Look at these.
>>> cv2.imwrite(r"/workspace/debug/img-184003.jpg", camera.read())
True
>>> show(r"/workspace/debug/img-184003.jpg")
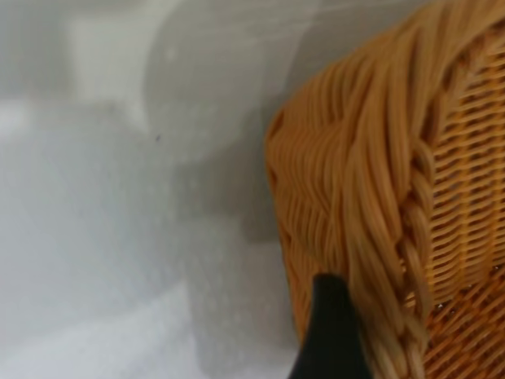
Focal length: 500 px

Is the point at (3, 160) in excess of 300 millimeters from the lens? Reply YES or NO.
NO

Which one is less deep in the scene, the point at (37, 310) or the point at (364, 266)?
point at (364, 266)

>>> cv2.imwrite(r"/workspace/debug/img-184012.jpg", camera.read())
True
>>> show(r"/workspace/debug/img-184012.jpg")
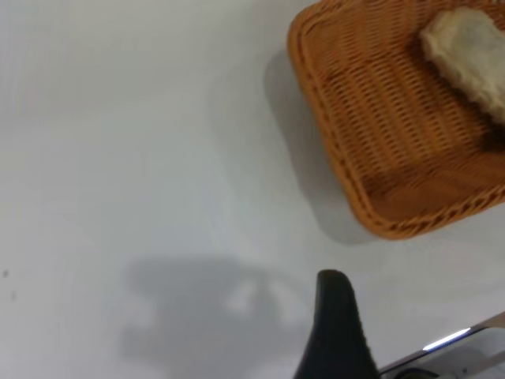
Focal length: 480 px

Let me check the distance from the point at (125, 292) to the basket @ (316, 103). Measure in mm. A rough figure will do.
234

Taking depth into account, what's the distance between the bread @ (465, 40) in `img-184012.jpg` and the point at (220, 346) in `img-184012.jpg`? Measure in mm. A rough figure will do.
355

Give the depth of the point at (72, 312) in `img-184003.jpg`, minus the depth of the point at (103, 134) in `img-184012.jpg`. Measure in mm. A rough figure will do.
-276

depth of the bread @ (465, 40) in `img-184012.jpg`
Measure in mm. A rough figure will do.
444

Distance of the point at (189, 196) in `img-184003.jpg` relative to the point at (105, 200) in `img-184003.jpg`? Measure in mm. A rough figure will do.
30

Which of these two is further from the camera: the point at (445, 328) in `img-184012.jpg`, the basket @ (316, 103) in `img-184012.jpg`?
point at (445, 328) in `img-184012.jpg`

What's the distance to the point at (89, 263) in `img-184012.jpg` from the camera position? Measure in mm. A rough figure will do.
432

